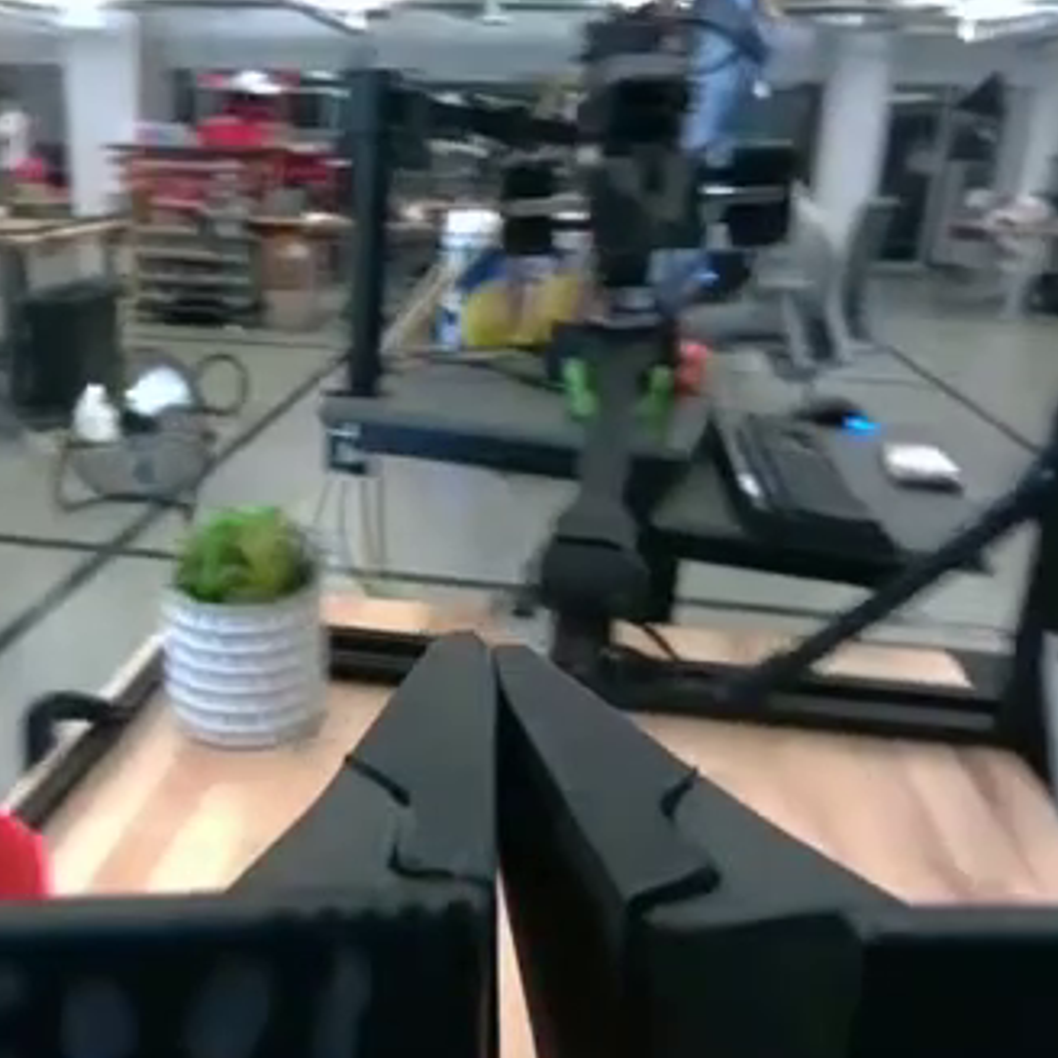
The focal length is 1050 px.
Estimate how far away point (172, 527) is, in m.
2.966
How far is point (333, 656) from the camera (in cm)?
84.7
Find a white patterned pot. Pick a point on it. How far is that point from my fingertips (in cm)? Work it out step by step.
Where the fingertips would meet: at (502, 685), depth ≈ 11.0 cm
White patterned pot: at (249, 688), depth ≈ 76.0 cm
Forward = object depth − fingertip depth = 76.0 − 11.0 = 65.0 cm
Right of the fingertips ≈ -12.3 cm
Down from the fingertips ≈ 11.6 cm
Total distance = √(forward² + right² + down²) = √(65.0² + (-12.3)² + 11.6²) = 67.2 cm
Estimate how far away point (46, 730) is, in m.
0.743
